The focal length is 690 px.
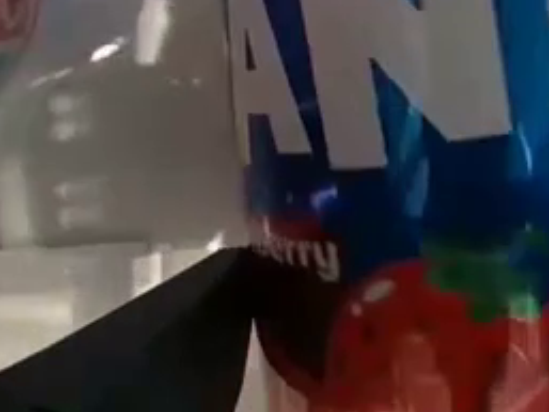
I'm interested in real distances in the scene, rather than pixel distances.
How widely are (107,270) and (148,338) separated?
0.237 feet

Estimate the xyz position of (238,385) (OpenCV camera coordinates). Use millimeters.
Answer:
(-4, 25, 101)

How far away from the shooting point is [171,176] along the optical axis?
5.55 inches

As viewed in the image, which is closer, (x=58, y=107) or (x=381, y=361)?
(x=381, y=361)

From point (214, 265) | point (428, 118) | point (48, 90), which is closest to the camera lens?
point (428, 118)

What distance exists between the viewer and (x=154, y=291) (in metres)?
0.09

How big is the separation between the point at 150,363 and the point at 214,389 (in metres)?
0.02

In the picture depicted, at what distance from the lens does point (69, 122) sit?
0.14 meters

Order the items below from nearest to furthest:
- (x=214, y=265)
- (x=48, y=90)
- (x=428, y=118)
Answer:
(x=428, y=118) → (x=214, y=265) → (x=48, y=90)

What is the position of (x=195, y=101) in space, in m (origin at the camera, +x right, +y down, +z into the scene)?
(-0.014, -0.020, 0.136)

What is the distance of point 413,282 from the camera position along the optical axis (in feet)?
0.25

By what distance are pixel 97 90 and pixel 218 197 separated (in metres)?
0.03

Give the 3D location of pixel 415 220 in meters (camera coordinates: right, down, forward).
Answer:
(0.016, 0.002, 0.075)

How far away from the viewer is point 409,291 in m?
0.08

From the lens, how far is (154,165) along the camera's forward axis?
140 mm

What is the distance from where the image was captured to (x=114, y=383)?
0.07m

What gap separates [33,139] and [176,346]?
7.2 centimetres

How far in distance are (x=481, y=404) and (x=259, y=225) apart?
3.5 cm

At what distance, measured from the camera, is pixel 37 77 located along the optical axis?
135 mm

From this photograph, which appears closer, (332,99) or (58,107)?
(332,99)

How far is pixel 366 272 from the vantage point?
79 mm
